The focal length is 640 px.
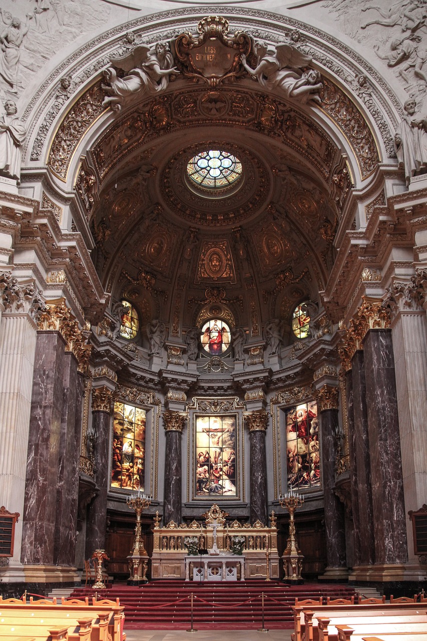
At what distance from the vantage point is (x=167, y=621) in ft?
50.9

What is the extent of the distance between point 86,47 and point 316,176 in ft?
31.1

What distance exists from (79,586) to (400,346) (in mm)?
11464

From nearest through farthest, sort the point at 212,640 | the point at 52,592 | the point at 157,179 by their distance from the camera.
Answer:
the point at 212,640, the point at 52,592, the point at 157,179

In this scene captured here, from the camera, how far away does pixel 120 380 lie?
2848 centimetres

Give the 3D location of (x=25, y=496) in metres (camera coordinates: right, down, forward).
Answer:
(-4.90, 4.59, 16.67)

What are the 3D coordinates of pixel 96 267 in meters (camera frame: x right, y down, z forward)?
(-5.01, -2.27, 27.42)

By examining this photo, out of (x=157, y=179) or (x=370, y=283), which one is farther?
(x=157, y=179)

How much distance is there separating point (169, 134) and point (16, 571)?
16.7 m

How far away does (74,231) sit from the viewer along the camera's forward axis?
20.6 metres

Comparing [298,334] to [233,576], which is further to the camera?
[298,334]

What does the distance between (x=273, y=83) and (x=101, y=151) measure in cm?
638

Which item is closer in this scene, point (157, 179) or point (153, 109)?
point (153, 109)

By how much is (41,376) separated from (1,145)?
6.66 meters

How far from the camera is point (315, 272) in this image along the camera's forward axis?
28.8 m

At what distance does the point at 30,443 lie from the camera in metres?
17.1

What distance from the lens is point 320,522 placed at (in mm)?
25938

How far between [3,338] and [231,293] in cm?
1696

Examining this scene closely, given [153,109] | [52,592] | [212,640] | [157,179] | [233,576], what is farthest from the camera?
[157,179]

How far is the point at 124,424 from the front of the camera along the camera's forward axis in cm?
2822

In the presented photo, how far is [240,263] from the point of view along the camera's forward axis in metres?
31.7

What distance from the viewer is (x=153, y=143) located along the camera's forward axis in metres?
25.0

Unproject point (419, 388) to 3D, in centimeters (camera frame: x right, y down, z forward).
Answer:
(525, 174, 1627)
